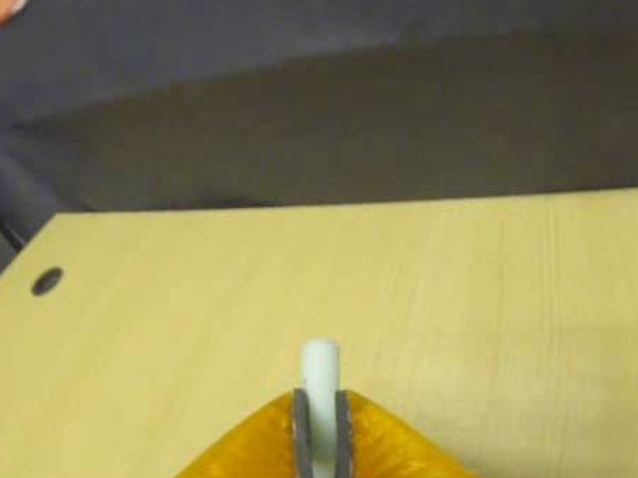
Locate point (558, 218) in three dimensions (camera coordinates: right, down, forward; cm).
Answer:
(19.8, -1.5, 34.1)

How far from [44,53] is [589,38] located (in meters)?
0.521

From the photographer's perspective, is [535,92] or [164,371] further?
[164,371]

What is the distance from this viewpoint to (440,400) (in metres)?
0.261

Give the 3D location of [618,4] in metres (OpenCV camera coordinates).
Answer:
(0.184, -0.157, 0.197)

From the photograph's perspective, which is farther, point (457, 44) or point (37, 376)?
point (37, 376)

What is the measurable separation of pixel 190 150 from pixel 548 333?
362mm

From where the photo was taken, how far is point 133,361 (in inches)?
14.71

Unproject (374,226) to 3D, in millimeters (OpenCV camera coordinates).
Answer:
(49, -12, 405)

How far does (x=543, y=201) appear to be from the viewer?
1.182 feet

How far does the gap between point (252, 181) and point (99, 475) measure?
33.8 cm

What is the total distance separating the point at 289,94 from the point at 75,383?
0.356 meters

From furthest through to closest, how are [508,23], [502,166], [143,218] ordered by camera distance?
[143,218] > [502,166] > [508,23]

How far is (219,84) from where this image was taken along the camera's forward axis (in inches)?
13.82

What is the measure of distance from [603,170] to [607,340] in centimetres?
14.7

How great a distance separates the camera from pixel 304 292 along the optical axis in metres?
0.376

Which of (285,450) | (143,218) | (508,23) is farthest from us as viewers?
(143,218)

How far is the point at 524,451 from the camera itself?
8.49 inches

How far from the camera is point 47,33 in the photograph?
38.0 centimetres

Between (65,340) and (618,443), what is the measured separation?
19.40 inches

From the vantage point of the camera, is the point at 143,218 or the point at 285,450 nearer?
the point at 285,450

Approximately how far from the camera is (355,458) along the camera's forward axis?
103 mm

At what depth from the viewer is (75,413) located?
339mm
